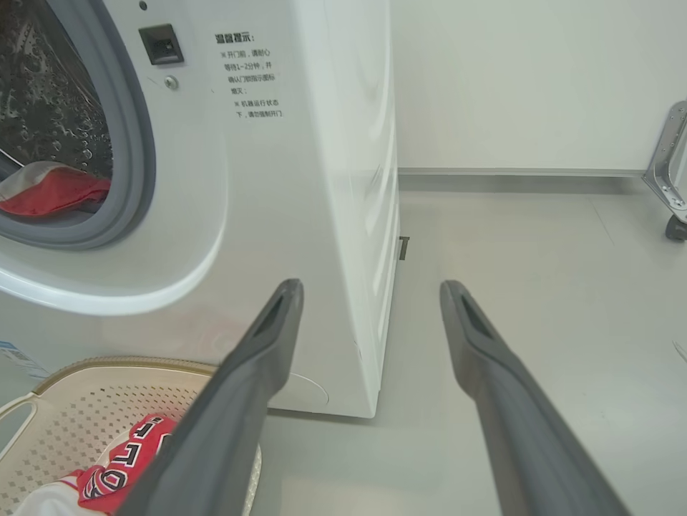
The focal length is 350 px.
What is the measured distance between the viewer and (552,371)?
51.8 centimetres

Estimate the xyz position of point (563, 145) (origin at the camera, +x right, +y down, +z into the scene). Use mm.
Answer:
(503, -260, 797)

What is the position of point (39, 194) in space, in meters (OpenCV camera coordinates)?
(-0.346, -0.072, 0.402)

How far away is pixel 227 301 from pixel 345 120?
7.93 inches

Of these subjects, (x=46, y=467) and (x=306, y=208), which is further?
(x=46, y=467)

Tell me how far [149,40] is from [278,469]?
485 mm

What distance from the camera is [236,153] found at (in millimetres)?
245

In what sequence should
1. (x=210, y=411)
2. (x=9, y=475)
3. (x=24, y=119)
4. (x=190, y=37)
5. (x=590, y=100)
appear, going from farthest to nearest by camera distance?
(x=590, y=100), (x=24, y=119), (x=9, y=475), (x=190, y=37), (x=210, y=411)

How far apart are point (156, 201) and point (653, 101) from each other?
3.101 feet

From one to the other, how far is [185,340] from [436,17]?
2.422 ft

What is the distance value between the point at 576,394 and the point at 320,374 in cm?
38.2

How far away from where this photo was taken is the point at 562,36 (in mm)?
678

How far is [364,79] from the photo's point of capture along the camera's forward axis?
1.124 feet

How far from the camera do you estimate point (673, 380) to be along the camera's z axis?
18.73 inches

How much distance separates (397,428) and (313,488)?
0.451 feet

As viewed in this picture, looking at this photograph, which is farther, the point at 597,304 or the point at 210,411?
the point at 597,304

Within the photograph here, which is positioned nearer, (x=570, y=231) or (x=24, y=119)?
(x=24, y=119)

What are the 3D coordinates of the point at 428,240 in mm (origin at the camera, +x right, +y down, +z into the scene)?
(194, -42, 813)

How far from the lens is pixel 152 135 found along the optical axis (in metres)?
0.27

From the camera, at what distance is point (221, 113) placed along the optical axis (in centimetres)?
22.9

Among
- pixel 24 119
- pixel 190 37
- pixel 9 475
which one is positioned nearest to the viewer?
pixel 190 37

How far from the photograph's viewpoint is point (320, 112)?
0.23 m

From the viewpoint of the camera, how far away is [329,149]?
9.69 inches
